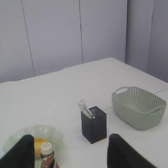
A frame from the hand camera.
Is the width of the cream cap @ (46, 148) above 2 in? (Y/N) N
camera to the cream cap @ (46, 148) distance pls It's roughly 54.3 cm from the lens.
